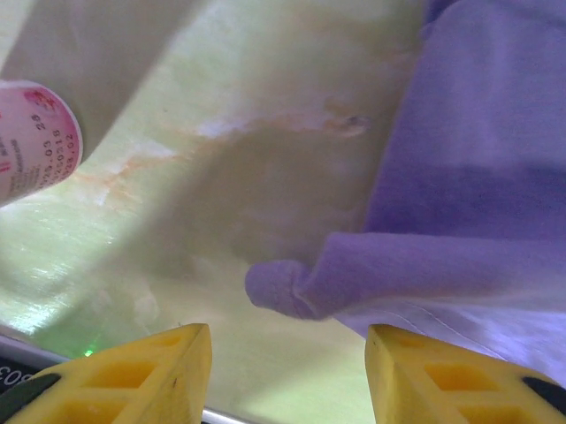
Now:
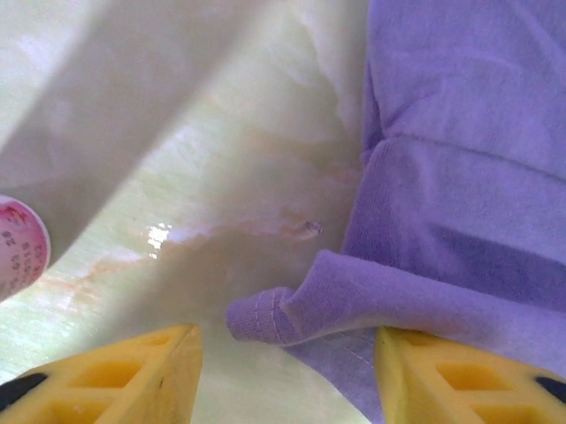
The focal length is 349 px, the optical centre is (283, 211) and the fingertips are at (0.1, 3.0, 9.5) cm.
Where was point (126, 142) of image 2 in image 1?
[153, 18]
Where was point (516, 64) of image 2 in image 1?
out of view
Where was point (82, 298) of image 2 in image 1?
[118, 195]
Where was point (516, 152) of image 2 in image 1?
out of view
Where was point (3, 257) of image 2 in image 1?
[35, 141]
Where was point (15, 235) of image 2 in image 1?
[45, 120]
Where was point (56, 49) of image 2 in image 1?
out of view
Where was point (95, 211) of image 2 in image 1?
[125, 101]
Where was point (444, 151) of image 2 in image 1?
[527, 24]
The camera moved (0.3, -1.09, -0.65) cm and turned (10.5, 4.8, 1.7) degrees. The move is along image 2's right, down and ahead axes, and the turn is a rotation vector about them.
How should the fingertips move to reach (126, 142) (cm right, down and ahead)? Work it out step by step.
Same point in image 1: (153, 18)
Lens distortion: small
Corrected for the turn = (153, 18) rotated by (-10.5, -4.8, -1.7) degrees = (126, 94)
Shift in y = 94 - 142 = -48 px
Pixels from centre = 94 - 211 = -117 px
Depth = (focal length * move down - pixels from centre * move ahead) / shift = (349 * (-1.09) - (-117) * (-0.65)) / (-48) = (-380.41 - 76.05) / (-48) = -456.46 / (-48) = 9.5 cm
Right of the camera = (x - centre x) * depth / focal length = (126 - 283) * 9.5 / 349 = -4.3 cm
Down from the camera = (y - centre y) * depth / focal length = (142 - 211) * 9.5 / 349 = -1.9 cm
From the fingertips = (right, down, depth) - fingertips = (-4.3, -1.9, 9.5) - (0.1, 3.0, 9.5) = (-4.4, -4.9, 0.0) cm
Is that point where the fingertips would close? no
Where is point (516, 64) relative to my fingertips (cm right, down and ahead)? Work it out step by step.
Same point in image 1: out of view, so can't triangulate
Depth ≈ 8.8 cm
Right of the camera ≈ 6.0 cm
Down from the camera ≈ -3.8 cm
From the fingertips = (right, down, depth) - fingertips = (6.0, -3.8, 8.8) - (0.1, 3.0, 9.5) = (5.9, -6.8, -0.7) cm
Is that point where the fingertips would close? no
